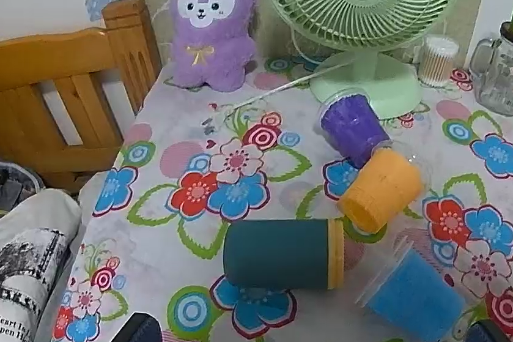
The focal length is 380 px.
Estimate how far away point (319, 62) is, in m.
0.621
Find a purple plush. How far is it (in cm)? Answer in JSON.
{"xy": [210, 5], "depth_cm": 48.0}
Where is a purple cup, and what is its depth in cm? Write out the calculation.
Position in the image: (350, 123)
Edge pixels: (330, 142), (374, 113)
Span in the image = sqrt((374 - 330)**2 + (142 - 113)**2) = 53 px
True span ~ 6.6 cm
Distance from the camera = focal length * true span / span in the image = 380 * 6.6 / 53 = 47.3 cm
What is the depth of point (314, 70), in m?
0.612
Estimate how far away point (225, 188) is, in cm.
44.8
